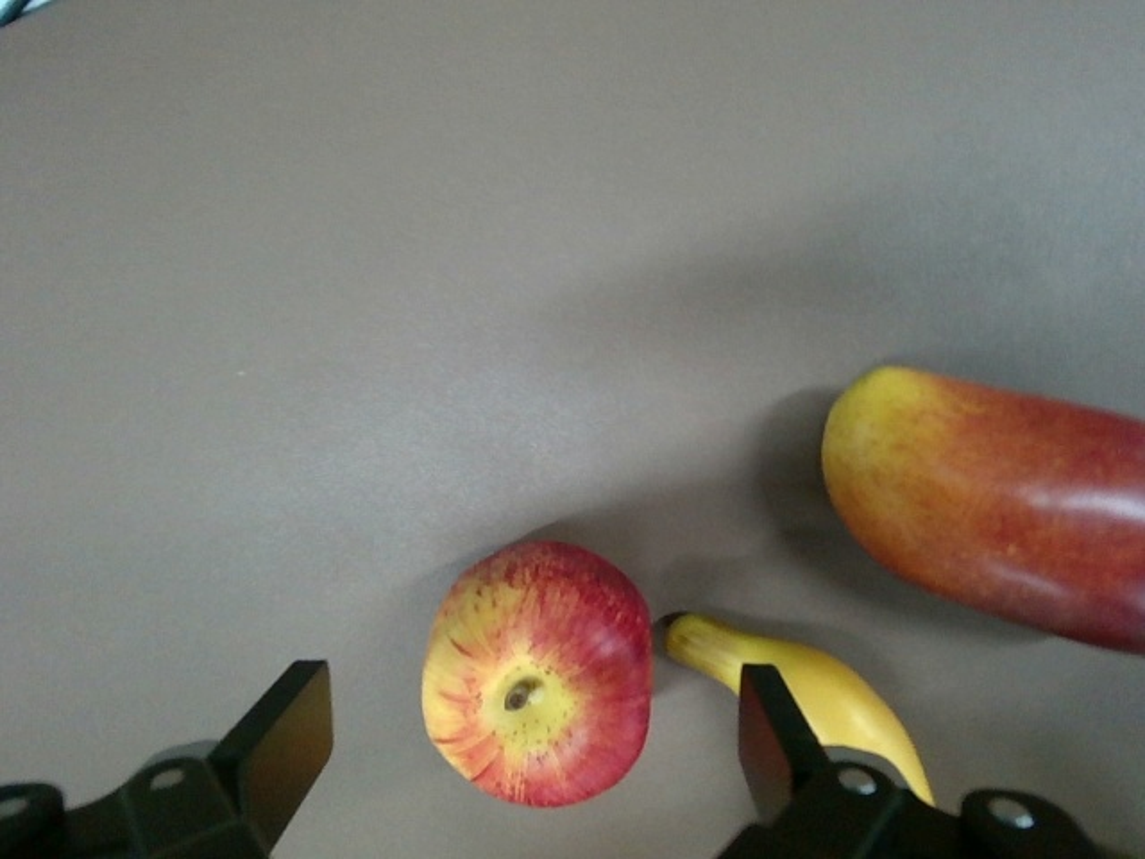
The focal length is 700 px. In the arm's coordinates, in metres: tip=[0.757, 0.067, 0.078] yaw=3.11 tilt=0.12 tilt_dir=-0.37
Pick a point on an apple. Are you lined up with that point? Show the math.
Apple: pixel (539, 654)
Going straight down, the gripper lands at: (548, 666)
Offset right in the image ≈ -0.003 m
Offset up in the image ≈ 0.004 m
Image right, in the arm's axes = (cos(yaw), sin(yaw)) = (cos(3.11), sin(3.11)) = (-1.000, 0.032)
Image up, in the arm's axes = (-sin(yaw), cos(yaw)) = (-0.032, -1.000)
Move = offset right · image right + offset up · image up = -0.003 · (-1.000, 0.032) + 0.004 · (-0.032, -1.000) = (0.003, -0.004) m
Target = tip + move = (0.757, 0.067) + (0.003, -0.004) = (0.760, 0.063) m
Length of the move = √(0.003² + (-0.004)²) = 0.005 m
Lined up (within 0.02 m)? 0.005 < 0.02, so yes
